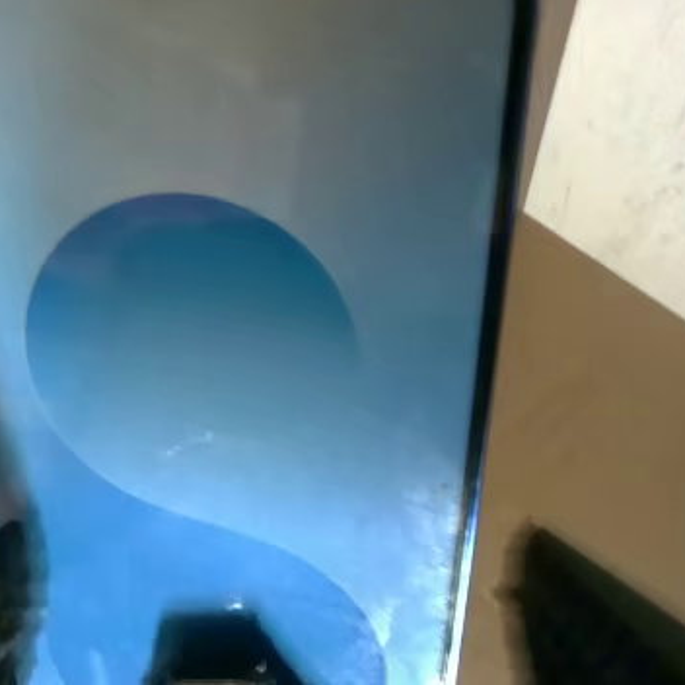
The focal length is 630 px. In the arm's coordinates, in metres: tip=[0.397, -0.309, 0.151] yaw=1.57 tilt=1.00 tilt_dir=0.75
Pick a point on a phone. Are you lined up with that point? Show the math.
Phone: at (195, 166)
Where the gripper would land if lowered vertically: (274, 558)
Gap right in the picture ≈ 0.020 m, after correcting for the viewing angle (in raw pixels, the point is left of the landing spot)
Gap up in the picture ≈ 0.045 m
Picture right, in the arm's axes = (cos(yaw), sin(yaw)) = (cos(1.57), sin(1.57)) = (0.001, 1.000)
Picture up, in the arm's axes = (-sin(yaw), cos(yaw)) = (-1.000, 0.001)
Move = gap right × picture right + gap up × picture up = 0.020 × (0.001, 1.000) + 0.045 × (-1.000, 0.001) = (-0.045, 0.020) m
Target = tip + move = (0.397, -0.309) + (-0.045, 0.020) = (0.352, -0.289) m
Length of the move = √((-0.045)² + 0.020²) = 0.049 m
Lined up (within 0.02 m)? 0.049 ≥ 0.02, so no
